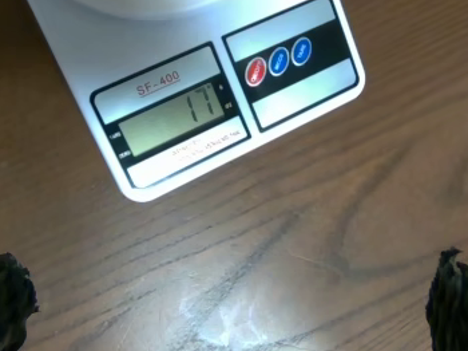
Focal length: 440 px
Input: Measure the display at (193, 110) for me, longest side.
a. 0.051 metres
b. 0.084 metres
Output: a. 0.051 metres
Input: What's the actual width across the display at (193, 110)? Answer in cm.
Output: 1.8 centimetres.
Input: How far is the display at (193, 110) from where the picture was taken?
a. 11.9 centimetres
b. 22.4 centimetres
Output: b. 22.4 centimetres
